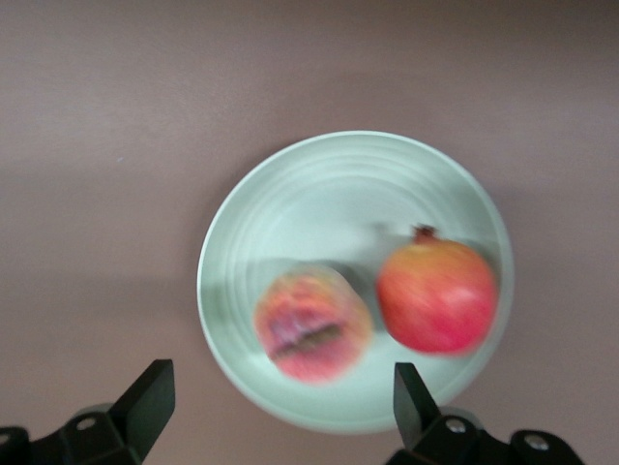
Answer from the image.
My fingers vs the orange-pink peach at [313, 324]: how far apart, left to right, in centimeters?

right: 1.3 centimeters

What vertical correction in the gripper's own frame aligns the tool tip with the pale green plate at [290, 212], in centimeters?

up: 6.2 centimeters

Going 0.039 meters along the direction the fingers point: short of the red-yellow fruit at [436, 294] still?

yep

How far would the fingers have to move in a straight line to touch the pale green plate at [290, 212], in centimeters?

13.5 centimeters

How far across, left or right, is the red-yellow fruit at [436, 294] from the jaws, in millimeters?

right: 86 millimeters

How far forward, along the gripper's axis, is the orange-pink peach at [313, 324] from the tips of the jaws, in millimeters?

64 millimeters

